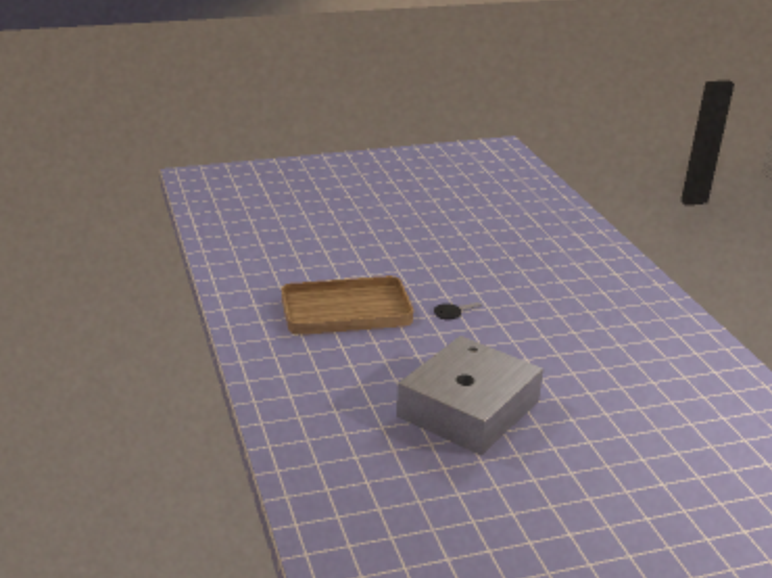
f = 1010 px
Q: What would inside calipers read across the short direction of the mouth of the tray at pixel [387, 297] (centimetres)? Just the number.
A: 7.8
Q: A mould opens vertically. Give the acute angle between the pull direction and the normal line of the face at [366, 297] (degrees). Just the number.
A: 2
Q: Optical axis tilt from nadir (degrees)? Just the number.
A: 60
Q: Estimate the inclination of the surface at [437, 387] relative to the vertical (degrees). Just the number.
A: 88
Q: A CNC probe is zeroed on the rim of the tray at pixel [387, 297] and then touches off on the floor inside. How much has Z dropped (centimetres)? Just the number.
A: 1.1
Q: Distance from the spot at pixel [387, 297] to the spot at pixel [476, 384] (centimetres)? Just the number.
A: 22.5
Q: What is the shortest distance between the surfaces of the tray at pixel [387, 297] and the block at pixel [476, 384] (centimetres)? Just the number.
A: 8.8
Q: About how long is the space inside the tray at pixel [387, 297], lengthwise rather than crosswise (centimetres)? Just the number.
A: 12.4
